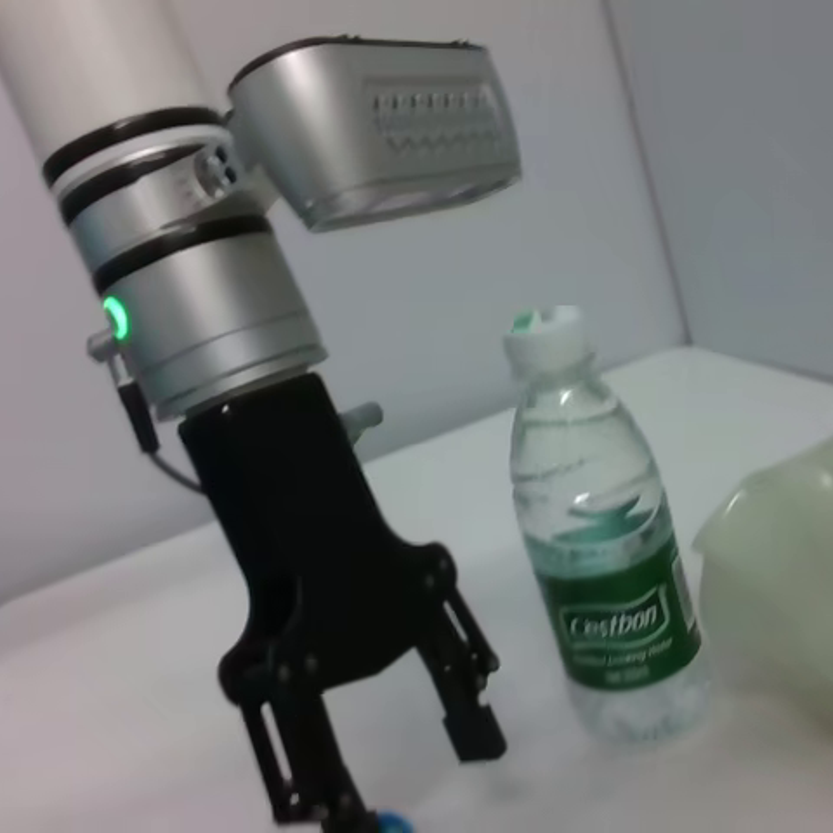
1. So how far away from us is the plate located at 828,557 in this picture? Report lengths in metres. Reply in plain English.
Along the camera's viewing axis, the plate located at 828,557 is 0.480 m out.
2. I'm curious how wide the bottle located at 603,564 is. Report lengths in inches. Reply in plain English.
To grasp the bottle located at 603,564, the gripper must open about 2.2 in.
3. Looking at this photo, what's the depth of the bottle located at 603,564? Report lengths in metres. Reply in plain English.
The camera is separated from the bottle located at 603,564 by 0.392 m.
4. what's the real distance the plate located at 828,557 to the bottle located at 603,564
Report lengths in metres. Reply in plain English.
The plate located at 828,557 and the bottle located at 603,564 sit about 0.141 m from each other.
